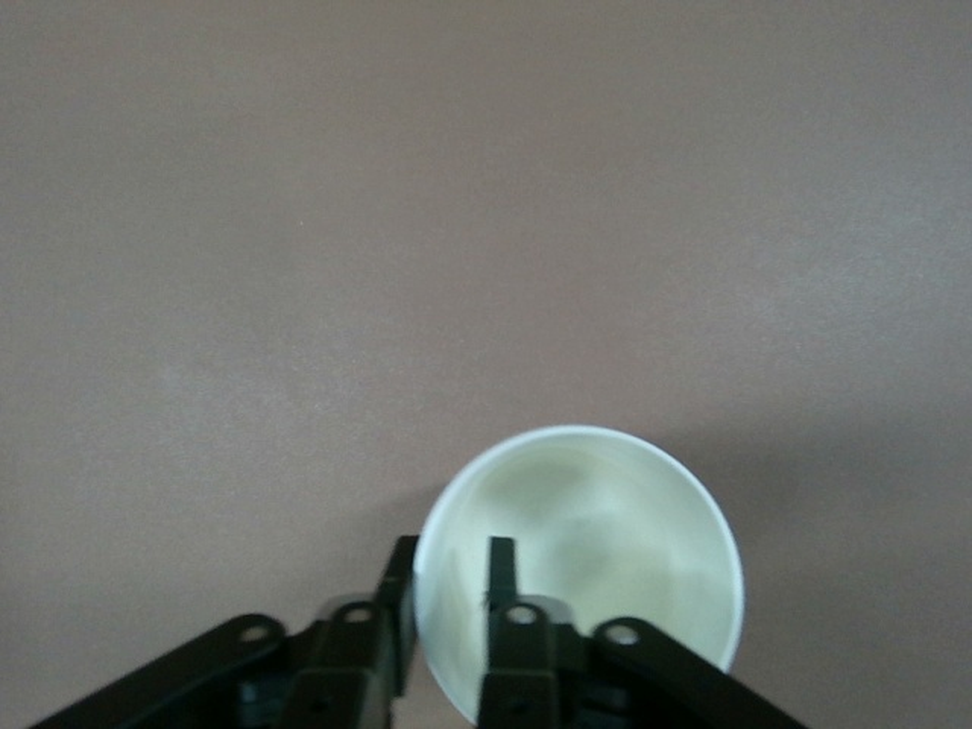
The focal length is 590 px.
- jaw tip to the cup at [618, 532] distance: 0.063 metres
